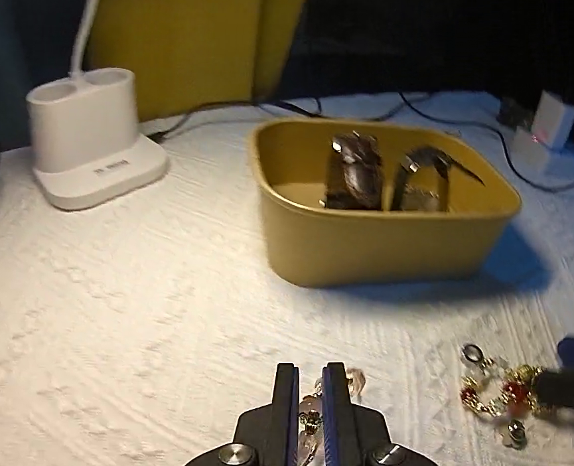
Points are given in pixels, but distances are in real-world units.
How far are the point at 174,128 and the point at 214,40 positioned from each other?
97 millimetres

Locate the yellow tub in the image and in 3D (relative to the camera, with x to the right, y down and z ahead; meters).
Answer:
[380, 245], at (0.048, 0.006, 0.208)

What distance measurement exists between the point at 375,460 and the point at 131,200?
0.838 feet

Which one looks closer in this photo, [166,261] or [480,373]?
[480,373]

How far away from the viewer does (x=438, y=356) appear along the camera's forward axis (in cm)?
19.4

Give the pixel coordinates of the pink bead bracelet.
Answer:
[312, 427]

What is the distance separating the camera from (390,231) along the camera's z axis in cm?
20.1

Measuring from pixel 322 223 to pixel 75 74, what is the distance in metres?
0.239

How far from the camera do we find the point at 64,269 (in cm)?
21.7

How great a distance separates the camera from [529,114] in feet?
1.574

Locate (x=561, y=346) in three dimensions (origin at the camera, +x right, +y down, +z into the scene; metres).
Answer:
(0.153, 0.061, 0.185)

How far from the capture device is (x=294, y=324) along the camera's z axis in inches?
8.06

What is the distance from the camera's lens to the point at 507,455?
5.83 inches

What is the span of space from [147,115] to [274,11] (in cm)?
16.9

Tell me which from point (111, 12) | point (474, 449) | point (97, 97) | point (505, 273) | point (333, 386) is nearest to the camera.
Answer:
point (333, 386)

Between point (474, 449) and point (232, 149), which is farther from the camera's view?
point (232, 149)

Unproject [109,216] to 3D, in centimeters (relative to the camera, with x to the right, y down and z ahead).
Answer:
(-12.2, -1.3, 26.1)

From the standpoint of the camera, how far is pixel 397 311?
0.218 meters

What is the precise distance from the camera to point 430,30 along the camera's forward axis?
19.96 inches
